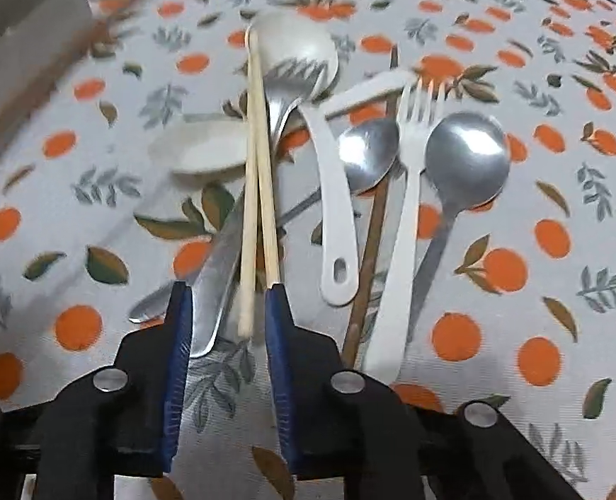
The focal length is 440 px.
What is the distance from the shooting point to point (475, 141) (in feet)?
0.614

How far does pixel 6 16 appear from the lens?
0.265 meters

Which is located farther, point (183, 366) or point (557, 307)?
point (557, 307)

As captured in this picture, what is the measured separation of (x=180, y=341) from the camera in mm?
95

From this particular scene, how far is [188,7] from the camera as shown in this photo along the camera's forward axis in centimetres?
28.5

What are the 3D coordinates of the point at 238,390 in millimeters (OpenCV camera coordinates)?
(-23, 51, 150)

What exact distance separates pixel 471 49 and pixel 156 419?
0.288 metres

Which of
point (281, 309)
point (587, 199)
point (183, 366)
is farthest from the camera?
point (587, 199)

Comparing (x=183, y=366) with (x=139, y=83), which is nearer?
(x=183, y=366)

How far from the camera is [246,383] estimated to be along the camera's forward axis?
151 millimetres

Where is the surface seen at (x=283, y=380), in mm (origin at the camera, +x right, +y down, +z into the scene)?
(-4, 28, 90)

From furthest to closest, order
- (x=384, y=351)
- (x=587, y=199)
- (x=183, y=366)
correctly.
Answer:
1. (x=587, y=199)
2. (x=384, y=351)
3. (x=183, y=366)

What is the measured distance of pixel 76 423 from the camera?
2.51 inches

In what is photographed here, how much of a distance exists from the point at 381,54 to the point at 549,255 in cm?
15.8

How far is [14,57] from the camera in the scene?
19.3 cm

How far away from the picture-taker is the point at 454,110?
0.228 metres

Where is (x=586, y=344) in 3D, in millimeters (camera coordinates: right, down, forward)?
(123, 44, 160)

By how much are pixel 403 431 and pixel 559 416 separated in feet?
0.379

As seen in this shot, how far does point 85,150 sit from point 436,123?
0.622 ft

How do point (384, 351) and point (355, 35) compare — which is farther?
point (355, 35)

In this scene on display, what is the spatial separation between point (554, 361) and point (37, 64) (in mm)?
318

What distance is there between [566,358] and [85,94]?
0.961 ft

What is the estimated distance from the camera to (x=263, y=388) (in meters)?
0.151
